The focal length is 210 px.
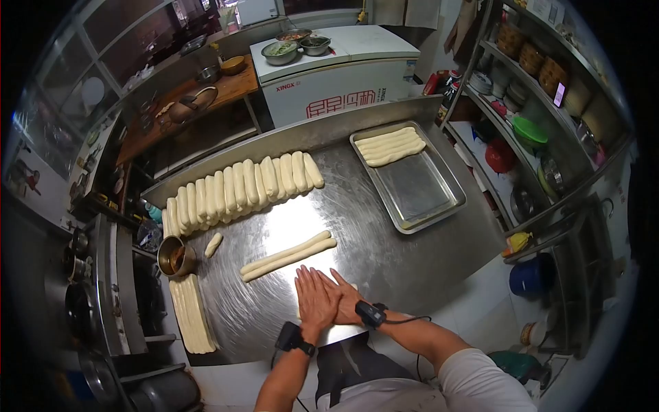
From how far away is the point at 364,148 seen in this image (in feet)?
2.313

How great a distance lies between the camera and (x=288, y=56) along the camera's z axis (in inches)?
36.75

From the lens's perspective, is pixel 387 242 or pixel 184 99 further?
pixel 184 99

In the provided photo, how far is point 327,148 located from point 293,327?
0.590 m

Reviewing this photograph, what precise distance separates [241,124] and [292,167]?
38.97 inches

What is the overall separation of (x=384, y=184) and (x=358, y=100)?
0.963 meters

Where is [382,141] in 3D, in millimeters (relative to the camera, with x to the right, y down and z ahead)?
(217, -252, 716)

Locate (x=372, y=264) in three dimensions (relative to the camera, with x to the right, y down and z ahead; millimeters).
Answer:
(141, 149, 572)

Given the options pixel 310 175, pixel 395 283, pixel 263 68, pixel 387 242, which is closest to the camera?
pixel 395 283

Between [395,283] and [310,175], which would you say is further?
[310,175]

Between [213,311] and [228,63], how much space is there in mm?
1453

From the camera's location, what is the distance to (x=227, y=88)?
1041 millimetres

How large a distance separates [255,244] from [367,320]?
391mm

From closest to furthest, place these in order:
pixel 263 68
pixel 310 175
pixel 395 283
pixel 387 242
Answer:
pixel 395 283 → pixel 387 242 → pixel 310 175 → pixel 263 68

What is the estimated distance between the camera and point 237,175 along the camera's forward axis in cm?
61.3

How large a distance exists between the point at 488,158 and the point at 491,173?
5.67 inches

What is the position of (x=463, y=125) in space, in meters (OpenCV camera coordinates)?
(1.310, -0.794, 1.522)

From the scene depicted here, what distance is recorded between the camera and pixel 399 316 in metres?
0.403

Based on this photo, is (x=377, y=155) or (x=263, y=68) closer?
(x=377, y=155)

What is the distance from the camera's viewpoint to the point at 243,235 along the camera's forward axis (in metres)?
0.627

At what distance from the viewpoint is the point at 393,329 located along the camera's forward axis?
379mm

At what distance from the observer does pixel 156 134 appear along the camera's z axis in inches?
38.84

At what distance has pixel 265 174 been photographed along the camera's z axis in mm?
633
